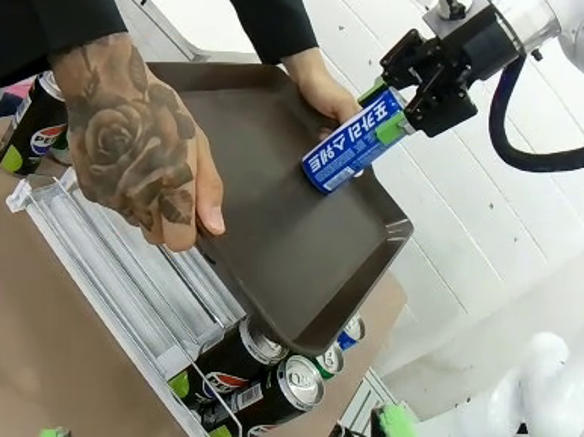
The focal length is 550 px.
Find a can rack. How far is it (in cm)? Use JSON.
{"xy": [161, 301], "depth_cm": 64.9}
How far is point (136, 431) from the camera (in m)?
0.54
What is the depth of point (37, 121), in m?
0.56
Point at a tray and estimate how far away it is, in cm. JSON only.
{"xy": [303, 254], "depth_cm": 53.6}
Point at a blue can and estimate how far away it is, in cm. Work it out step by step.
Pixel: (377, 127)
Edge pixels: (342, 124), (372, 160)
Size in the image = √((372 - 342)² + (160 - 124)²) = 47 px
Actual size ≈ 5.1 cm
Distance from the camera = focal length · actual size / size in the image = 550 · 5.1 / 47 = 59.7 cm
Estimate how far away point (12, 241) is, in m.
0.56
